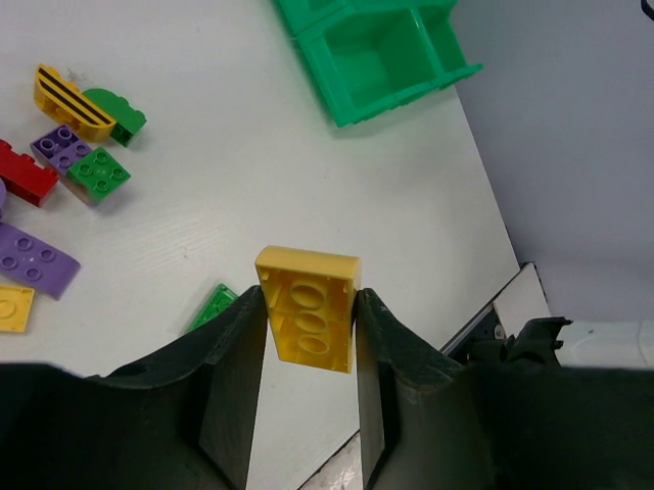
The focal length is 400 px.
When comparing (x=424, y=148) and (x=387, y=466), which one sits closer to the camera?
(x=387, y=466)

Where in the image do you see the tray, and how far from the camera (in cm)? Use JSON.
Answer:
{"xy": [404, 97], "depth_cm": 48.8}

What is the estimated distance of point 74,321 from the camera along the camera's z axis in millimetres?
306

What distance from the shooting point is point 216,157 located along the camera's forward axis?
1.327 feet

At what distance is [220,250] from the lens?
0.391 meters

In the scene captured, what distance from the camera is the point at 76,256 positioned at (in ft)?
1.030

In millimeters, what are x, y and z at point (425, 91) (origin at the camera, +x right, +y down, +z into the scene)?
(137, -213, 532)

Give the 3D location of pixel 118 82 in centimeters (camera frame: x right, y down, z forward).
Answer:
(-18.5, -15.2, 35.6)

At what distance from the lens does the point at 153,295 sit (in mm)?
345

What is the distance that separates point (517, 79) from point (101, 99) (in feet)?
2.189

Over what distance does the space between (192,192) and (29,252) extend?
0.473ft

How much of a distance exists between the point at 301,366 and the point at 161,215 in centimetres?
20.9

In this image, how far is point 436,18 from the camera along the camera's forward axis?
0.637 meters

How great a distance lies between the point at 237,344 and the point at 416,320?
48.4 centimetres

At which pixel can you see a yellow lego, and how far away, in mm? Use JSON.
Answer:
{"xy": [308, 320], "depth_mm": 139}

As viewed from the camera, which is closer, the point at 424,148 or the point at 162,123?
the point at 162,123

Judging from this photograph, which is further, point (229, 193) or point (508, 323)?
point (508, 323)

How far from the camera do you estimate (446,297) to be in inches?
23.62

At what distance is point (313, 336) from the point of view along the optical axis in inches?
5.74
